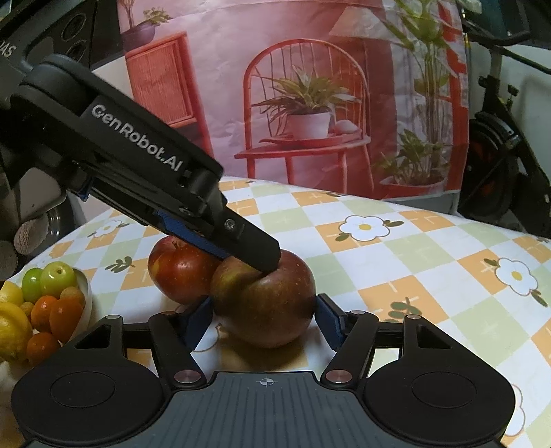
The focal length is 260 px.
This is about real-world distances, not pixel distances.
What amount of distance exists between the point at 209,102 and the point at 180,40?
0.754 feet

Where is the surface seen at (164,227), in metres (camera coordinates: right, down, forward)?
(-0.062, -0.009, 0.152)

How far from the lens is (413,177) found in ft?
2.82

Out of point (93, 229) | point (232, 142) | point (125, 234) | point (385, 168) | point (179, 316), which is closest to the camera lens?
point (179, 316)

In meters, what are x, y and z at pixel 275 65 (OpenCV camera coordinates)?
(0.032, -0.520, 0.632)

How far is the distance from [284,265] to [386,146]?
861 millimetres

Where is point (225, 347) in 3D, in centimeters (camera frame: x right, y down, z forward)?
(-2.7, 7.4, 16.7)

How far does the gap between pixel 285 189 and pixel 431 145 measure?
785 millimetres

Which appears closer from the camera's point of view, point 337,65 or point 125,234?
point 125,234

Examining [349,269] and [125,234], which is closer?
[349,269]

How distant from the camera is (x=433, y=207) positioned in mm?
935

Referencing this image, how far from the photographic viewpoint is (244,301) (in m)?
0.12

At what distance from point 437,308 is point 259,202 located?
0.880ft

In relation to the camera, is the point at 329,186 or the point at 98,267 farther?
the point at 329,186

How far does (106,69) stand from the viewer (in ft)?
2.54

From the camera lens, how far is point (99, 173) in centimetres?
8.6

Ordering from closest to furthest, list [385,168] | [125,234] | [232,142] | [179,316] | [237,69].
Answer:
[179,316] → [125,234] → [237,69] → [232,142] → [385,168]

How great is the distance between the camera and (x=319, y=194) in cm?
36.0

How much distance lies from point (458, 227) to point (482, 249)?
1.85 inches

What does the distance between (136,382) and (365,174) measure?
0.93 metres

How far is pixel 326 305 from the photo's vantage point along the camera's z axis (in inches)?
4.73

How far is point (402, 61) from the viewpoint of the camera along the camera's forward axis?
0.62m

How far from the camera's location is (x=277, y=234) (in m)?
0.28
